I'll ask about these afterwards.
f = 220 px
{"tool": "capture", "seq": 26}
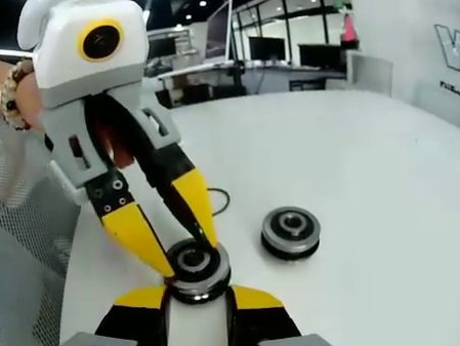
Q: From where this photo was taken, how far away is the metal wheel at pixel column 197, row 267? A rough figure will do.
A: Around 4 in
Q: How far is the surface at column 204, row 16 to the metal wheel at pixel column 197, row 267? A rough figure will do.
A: Around 209 in
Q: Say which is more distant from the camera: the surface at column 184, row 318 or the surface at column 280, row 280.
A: The surface at column 280, row 280
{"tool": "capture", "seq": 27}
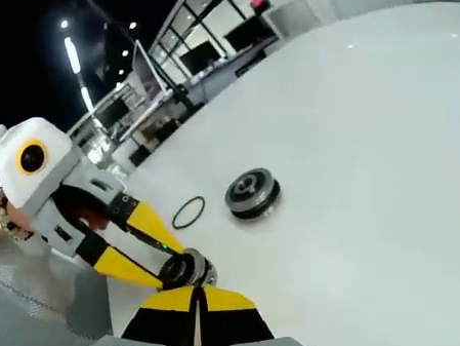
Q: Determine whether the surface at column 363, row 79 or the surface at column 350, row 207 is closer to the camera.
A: The surface at column 350, row 207
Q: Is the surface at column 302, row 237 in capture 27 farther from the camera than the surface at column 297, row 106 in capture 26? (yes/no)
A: No
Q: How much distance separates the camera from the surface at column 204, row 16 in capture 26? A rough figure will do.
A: Around 157 in
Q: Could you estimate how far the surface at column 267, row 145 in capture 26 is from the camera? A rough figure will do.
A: Around 12 in
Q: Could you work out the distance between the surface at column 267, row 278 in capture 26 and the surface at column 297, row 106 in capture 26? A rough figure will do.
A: Around 19 in
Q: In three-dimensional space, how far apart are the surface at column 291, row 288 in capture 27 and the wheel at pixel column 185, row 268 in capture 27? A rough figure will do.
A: Around 3 in
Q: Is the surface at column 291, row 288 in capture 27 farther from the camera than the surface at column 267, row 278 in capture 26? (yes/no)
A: No
